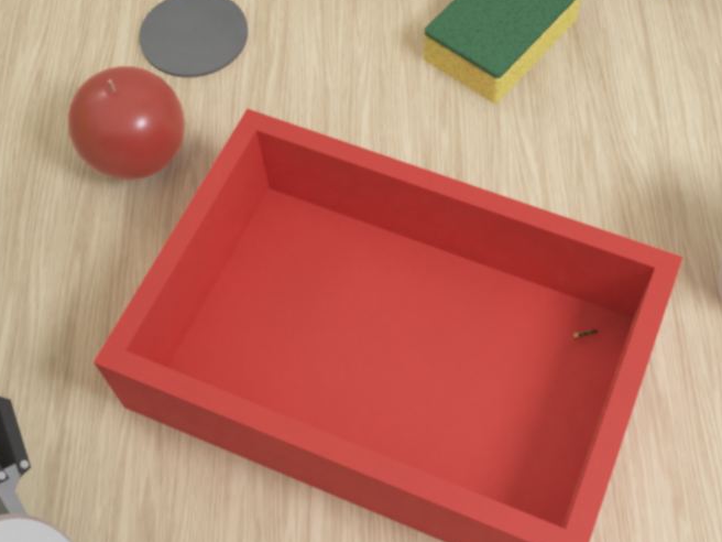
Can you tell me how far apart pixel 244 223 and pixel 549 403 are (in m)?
0.244

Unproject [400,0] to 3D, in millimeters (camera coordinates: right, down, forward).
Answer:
(32, -219, 838)

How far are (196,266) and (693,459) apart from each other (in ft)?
1.112

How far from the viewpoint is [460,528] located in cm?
58.9

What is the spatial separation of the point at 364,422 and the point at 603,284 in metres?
0.178

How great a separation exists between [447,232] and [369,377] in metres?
0.110

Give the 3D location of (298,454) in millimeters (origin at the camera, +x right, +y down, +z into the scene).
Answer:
(-36, 105, 599)

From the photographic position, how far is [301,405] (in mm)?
674

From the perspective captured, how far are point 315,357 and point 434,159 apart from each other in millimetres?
179

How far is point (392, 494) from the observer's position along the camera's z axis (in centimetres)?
58.8

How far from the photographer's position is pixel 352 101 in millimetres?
792

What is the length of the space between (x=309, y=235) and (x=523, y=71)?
0.693 feet

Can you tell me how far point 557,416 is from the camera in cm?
66.2

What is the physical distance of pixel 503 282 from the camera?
70.9cm

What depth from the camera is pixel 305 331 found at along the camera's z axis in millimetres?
699

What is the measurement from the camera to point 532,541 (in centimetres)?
55.4

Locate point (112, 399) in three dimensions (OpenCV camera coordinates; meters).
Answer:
(-0.162, 0.084, 0.685)

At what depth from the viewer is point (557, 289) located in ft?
2.301
